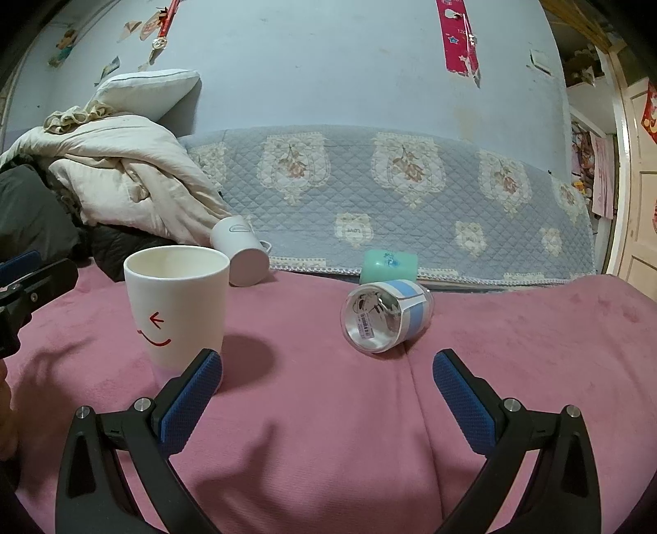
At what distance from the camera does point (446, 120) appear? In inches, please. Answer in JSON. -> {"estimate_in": 22.7}
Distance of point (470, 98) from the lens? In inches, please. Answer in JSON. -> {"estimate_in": 21.2}
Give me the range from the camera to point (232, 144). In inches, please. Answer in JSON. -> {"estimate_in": 23.7}
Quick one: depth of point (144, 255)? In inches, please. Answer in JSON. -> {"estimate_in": 5.9}
